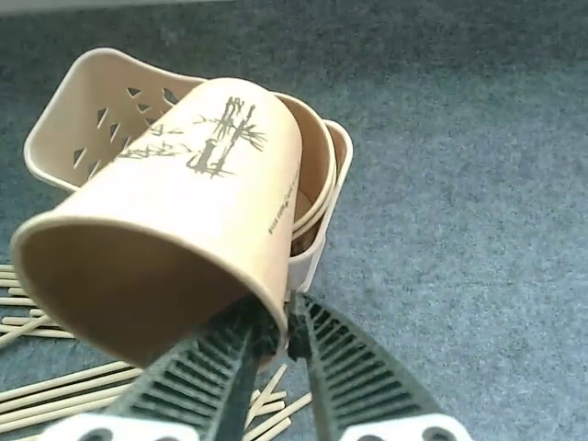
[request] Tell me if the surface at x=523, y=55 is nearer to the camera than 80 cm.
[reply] yes
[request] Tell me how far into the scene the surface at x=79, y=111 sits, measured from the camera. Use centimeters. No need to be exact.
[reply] Its depth is about 23 cm.
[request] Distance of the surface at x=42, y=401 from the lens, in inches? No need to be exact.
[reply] Roughly 12 in.
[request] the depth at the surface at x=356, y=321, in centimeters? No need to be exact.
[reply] Looks like 33 cm.
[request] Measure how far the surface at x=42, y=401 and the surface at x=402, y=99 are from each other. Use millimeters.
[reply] Close to 394 mm.
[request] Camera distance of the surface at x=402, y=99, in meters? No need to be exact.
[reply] I'd say 0.40 m.
